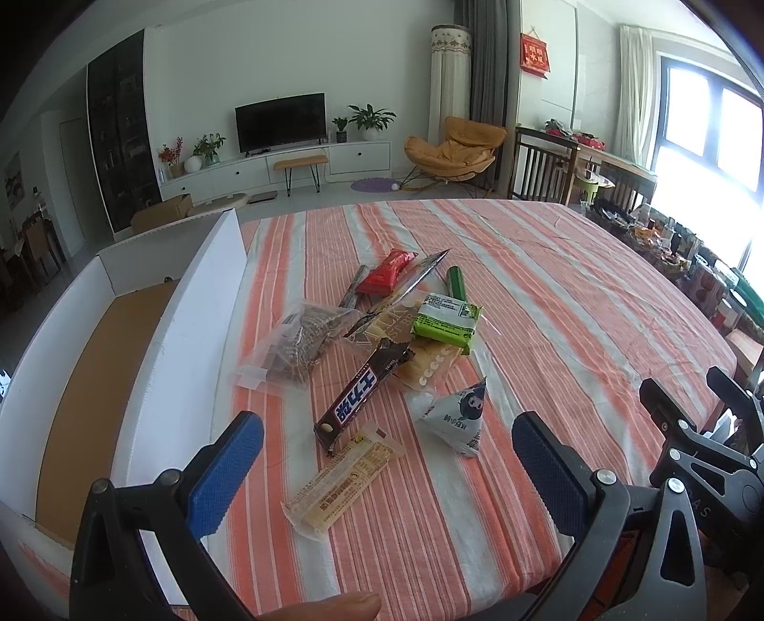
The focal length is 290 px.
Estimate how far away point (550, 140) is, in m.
1.583
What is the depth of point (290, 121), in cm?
212.6
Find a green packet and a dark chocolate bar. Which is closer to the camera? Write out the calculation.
Green packet: at (447, 321), depth ≈ 24.6 cm
Dark chocolate bar: at (362, 395), depth ≈ 21.8 cm
Depths: 21.8 < 24.6
Answer: dark chocolate bar
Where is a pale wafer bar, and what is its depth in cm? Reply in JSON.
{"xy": [340, 484], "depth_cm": 19.6}
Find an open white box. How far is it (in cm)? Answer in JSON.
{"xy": [191, 330], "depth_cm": 22.3}
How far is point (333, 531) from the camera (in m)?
0.171
